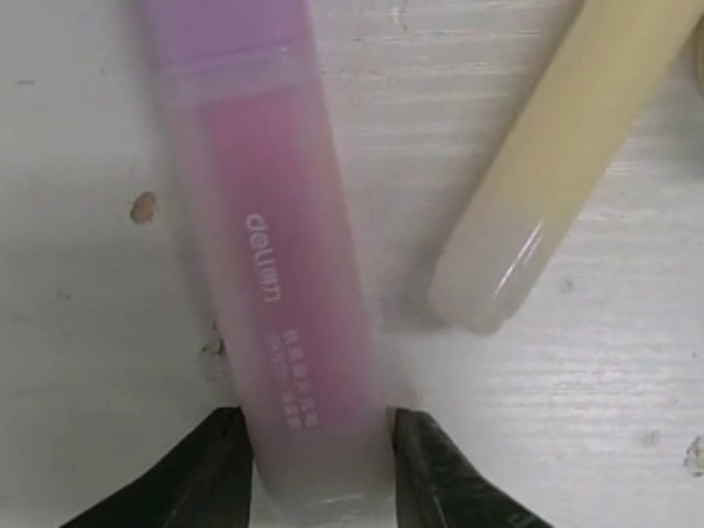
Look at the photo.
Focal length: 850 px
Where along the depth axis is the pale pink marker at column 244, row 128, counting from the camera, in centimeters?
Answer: That's 12 centimeters.
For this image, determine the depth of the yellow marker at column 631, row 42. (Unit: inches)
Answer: Depth: 5 inches.
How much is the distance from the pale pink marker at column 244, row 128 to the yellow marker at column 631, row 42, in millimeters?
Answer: Around 56 millimeters.
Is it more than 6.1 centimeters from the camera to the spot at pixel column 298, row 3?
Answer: Yes
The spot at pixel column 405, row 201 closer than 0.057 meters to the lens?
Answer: No
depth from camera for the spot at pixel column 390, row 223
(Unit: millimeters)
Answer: Roughly 140 millimeters.
